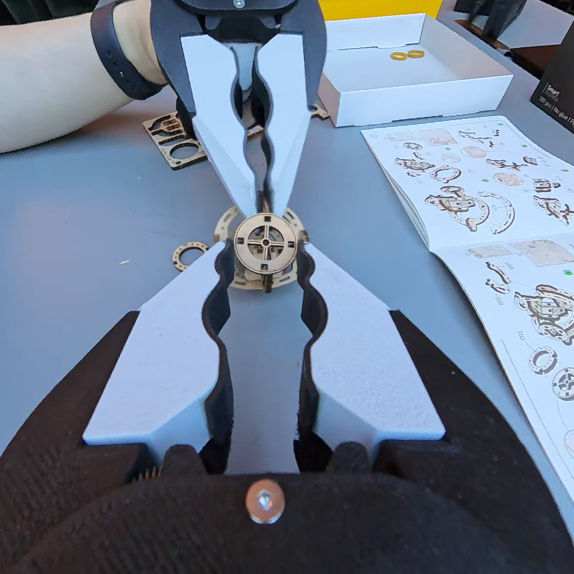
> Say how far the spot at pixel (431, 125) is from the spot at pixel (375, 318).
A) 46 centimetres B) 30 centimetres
B
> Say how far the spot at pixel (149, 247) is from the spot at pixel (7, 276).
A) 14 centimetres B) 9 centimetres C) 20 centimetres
B
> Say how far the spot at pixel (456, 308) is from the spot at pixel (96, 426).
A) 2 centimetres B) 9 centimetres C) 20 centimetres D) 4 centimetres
C
